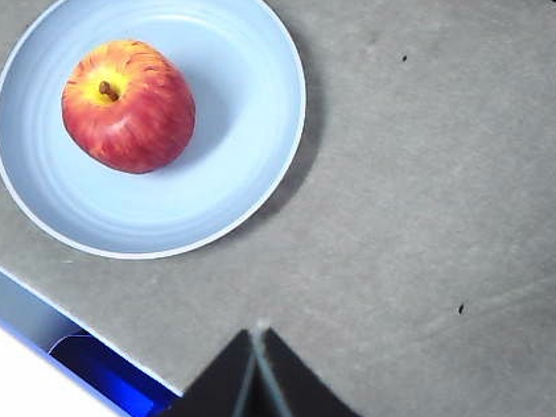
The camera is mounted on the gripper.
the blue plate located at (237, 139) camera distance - 378 mm
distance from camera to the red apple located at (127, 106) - 323 mm
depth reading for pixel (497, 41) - 391 mm
